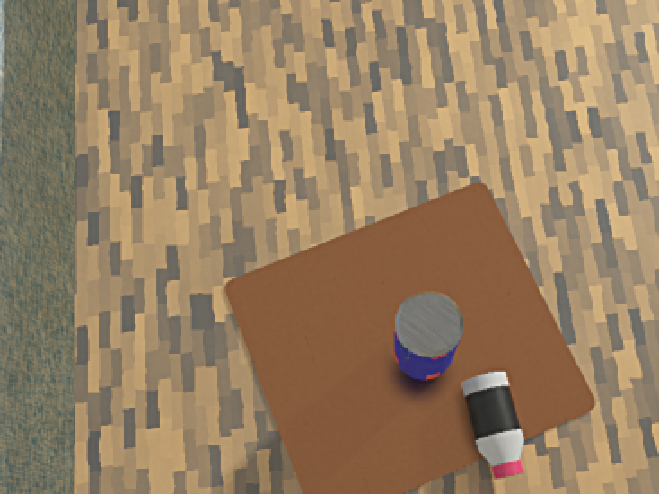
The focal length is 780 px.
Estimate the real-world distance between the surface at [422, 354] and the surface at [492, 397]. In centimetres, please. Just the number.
10.7
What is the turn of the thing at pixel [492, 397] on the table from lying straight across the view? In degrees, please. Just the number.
79
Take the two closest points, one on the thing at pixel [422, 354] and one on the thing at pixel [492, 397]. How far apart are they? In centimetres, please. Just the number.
2.3
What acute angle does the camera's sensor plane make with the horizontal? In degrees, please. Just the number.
21
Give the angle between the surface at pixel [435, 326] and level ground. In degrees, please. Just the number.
0
